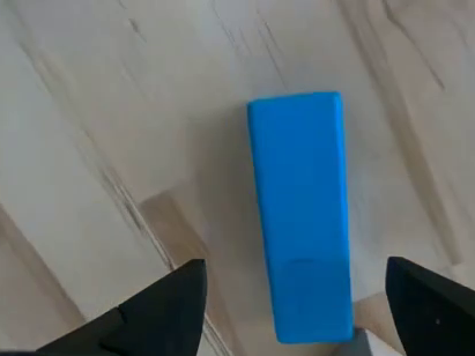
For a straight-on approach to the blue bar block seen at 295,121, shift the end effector 0.003 meters to the left and 0.043 meters up.
